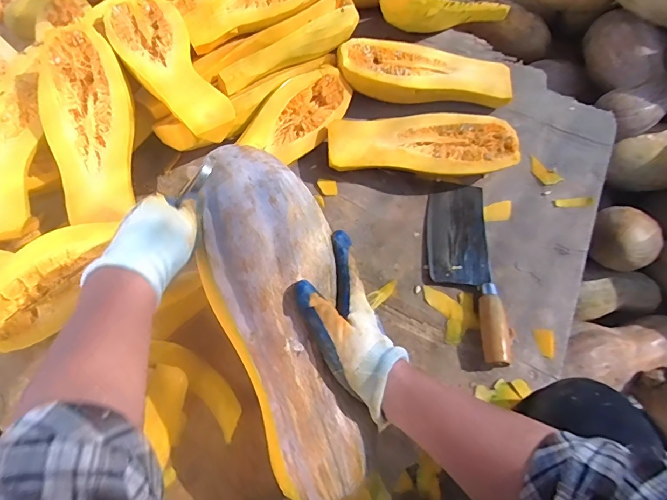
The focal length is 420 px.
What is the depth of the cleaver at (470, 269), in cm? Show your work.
Opposite edges: (454, 189), (489, 365)
True size ≈ 24.7 cm
Size in the image = sqrt((489 - 454)^2 + (365 - 189)^2) = 179 px
Depth = focal length * true size / size in the image = 420 * 24.7 / 179 = 58.0 cm
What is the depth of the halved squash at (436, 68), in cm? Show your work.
Opposite edges: (338, 66), (511, 84)
True size ≈ 30.2 cm
Size in the image = sqrt((511 - 338)^2 + (84 - 66)^2) = 174 px
Depth = focal length * true size / size in the image = 420 * 30.2 / 174 = 72.9 cm
